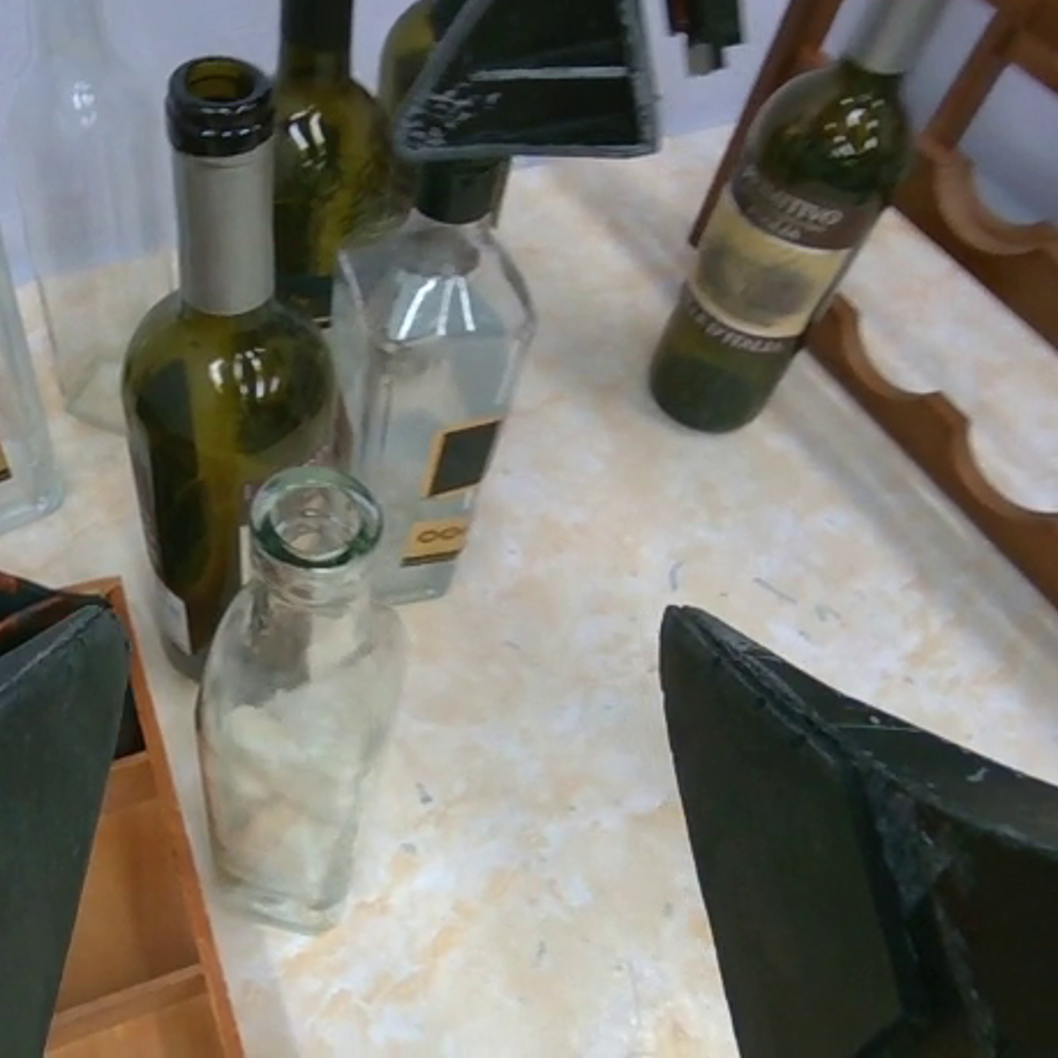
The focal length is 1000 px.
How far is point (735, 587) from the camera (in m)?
0.54
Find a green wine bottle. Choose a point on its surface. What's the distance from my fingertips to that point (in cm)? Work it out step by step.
Where the fingertips would meet: at (390, 633), depth ≈ 14.9 cm
Green wine bottle: at (781, 252), depth ≈ 48.8 cm
Forward = object depth - fingertip depth = 48.8 - 14.9 = 33.9 cm
Right of the fingertips ≈ 19.2 cm
Down from the fingertips ≈ -14.2 cm
Total distance = sqrt(forward^2 + right^2 + down^2) = sqrt(33.9^2 + 19.2^2 + (-14.2)^2) = 41.5 cm
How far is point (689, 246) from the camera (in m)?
0.71
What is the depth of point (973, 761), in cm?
9.0
